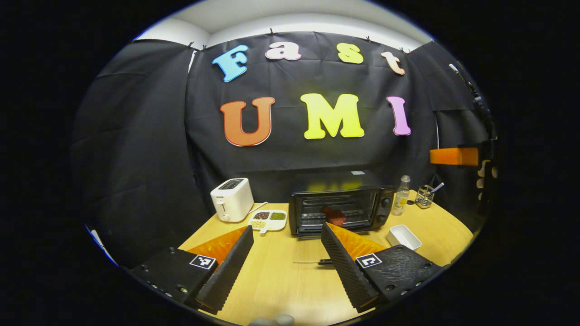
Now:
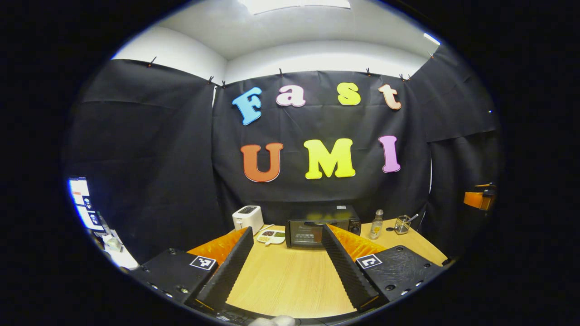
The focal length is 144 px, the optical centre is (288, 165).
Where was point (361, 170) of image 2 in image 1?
[370, 130]
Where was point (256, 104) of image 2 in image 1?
[241, 60]
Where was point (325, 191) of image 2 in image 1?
[329, 155]
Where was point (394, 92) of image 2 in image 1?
[397, 60]
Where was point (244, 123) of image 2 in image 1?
[226, 80]
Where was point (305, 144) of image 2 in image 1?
[302, 98]
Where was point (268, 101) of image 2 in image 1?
[256, 57]
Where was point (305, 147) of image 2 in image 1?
[302, 102]
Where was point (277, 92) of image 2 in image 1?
[267, 48]
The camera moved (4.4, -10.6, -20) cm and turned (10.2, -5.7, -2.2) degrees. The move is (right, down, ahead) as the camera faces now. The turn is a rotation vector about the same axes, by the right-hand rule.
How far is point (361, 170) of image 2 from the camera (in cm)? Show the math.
Same point in image 1: (370, 130)
Lens distortion: too large to triangulate
Depth by eye ≈ 85.0 cm
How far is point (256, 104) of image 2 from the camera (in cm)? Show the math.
Same point in image 1: (241, 60)
Lens distortion: too large to triangulate
Depth by eye ≈ 95.7 cm
